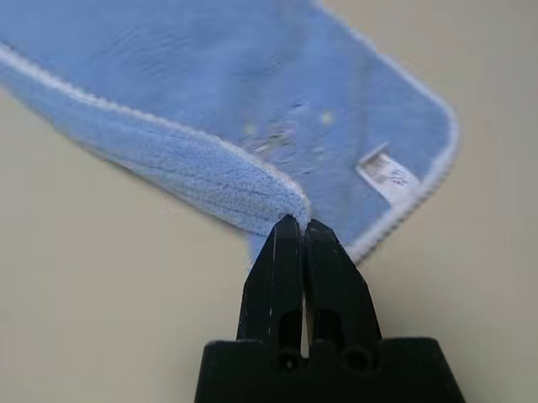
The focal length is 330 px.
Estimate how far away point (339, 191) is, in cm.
16.6
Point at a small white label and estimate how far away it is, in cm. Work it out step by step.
Pixel: (385, 175)
Edges: (368, 157), (408, 195)
Apparent size = sqrt((408 - 368)**2 + (195 - 157)**2) = 55 px
Physical size ~ 3.2 cm
Depth = focal length * physical size / apparent size = 330 * 3.2 / 55 = 19.2 cm
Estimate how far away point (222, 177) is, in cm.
14.8
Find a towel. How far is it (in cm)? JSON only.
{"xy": [258, 109], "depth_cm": 17.9}
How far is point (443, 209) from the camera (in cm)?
18.5
